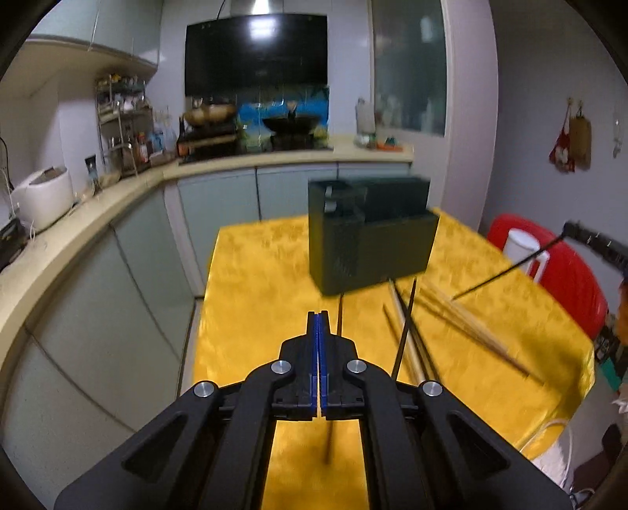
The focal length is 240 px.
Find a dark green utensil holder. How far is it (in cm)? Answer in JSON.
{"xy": [369, 243], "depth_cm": 33.9}
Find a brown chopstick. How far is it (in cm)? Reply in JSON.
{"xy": [340, 314], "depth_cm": 34.0}
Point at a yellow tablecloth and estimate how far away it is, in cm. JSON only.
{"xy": [259, 298], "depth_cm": 37.1}
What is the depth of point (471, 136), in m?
0.776
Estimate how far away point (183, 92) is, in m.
1.087
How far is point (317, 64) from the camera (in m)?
1.083
